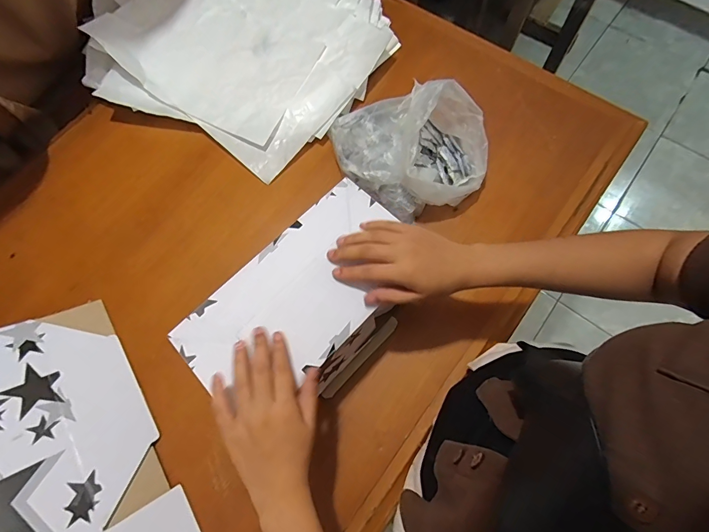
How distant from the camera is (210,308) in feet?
1.437

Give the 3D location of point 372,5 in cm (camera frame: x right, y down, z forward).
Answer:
(3.2, -46.0, 67.6)

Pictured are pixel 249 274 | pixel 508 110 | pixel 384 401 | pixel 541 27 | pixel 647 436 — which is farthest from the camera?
pixel 541 27

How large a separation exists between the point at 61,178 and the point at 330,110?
446mm

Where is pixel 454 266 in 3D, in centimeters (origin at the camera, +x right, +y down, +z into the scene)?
(10.3, 0.0, 40.0)

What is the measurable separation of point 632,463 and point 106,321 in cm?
60.1

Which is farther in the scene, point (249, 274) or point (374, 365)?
point (374, 365)

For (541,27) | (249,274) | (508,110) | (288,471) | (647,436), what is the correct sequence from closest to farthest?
(647,436), (288,471), (249,274), (508,110), (541,27)

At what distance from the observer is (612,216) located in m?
1.327

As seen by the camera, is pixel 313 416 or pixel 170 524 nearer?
pixel 313 416

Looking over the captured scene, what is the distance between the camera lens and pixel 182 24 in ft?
2.163

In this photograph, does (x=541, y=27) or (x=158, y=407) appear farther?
(x=541, y=27)

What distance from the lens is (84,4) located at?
62.1 centimetres

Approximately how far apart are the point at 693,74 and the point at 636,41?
9.43 inches

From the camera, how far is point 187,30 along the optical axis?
658mm

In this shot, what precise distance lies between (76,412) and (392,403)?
1.283 feet

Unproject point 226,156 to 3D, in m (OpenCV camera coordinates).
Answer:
(-0.204, -0.175, 0.616)

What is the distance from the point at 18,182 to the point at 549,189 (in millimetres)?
844

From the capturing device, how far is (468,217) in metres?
0.586

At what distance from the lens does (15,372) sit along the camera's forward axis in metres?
0.472

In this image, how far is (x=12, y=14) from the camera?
54.2 centimetres

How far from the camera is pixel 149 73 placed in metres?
0.632

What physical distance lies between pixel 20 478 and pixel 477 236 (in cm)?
63.6
